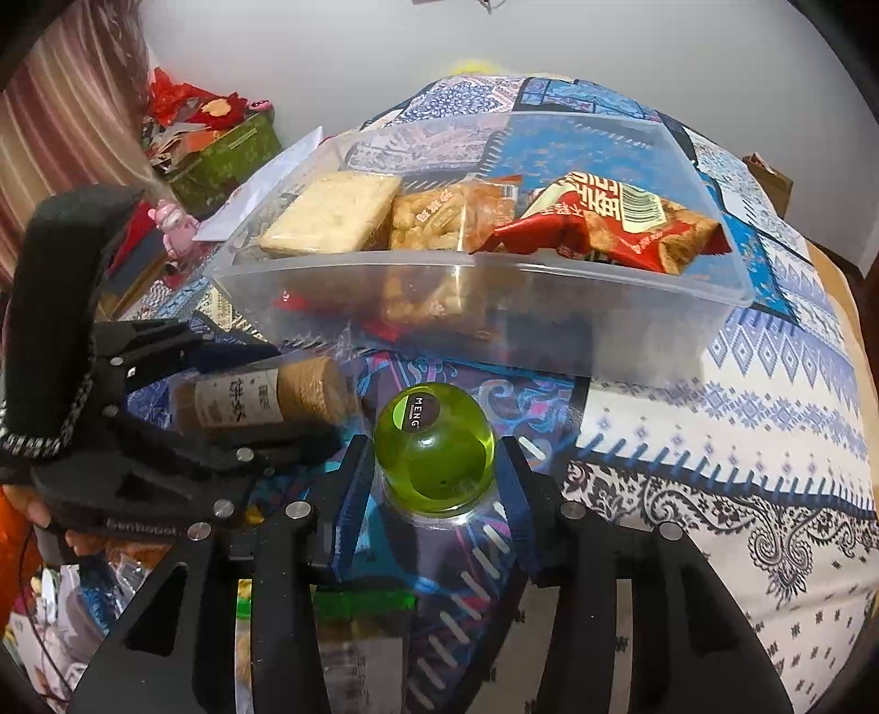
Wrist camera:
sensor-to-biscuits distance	128 mm
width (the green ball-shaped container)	41 mm
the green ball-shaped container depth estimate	106 mm
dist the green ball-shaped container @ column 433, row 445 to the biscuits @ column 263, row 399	74 mm
